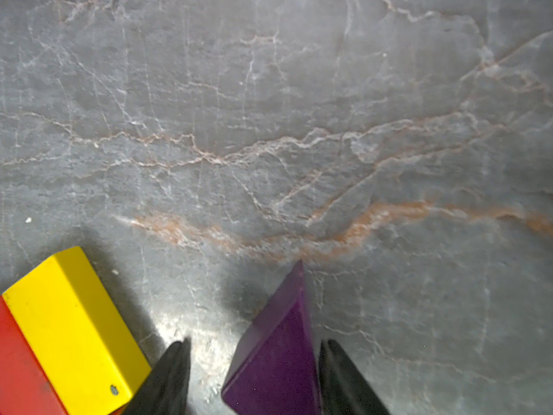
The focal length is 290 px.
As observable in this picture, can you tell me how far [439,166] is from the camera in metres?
0.106

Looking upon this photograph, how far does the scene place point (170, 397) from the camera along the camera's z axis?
0.246ft

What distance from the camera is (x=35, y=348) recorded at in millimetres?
111

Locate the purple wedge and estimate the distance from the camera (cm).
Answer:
[278, 379], 8.6 cm

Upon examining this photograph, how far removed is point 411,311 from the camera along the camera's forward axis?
11.2 cm

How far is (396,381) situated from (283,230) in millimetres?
67

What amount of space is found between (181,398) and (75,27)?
13.8 centimetres

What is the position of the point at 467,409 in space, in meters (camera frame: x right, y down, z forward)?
(0.068, 0.067, 0.114)

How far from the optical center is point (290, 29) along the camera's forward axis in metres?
0.105

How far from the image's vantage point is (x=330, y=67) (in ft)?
0.345

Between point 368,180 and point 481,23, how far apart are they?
0.061 m

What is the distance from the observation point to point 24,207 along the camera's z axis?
121 mm

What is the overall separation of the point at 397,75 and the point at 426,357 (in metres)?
0.095

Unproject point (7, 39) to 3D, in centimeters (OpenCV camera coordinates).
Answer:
(-11.9, -6.9, 11.4)

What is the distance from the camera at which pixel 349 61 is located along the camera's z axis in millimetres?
104
